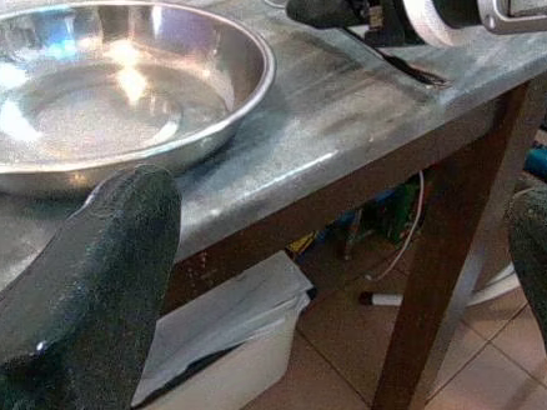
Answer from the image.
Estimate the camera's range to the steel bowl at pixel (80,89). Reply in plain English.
Roughly 10.2 inches.
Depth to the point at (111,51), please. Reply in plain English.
Its depth is about 10.6 inches.
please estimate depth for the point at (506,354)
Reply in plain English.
Depth: 38.3 inches.
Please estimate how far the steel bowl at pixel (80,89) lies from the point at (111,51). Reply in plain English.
The distance is about 1.1 inches.
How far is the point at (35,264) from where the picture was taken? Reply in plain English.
It's roughly 2.7 inches from the lens.
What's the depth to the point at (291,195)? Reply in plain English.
Close to 8.8 inches.
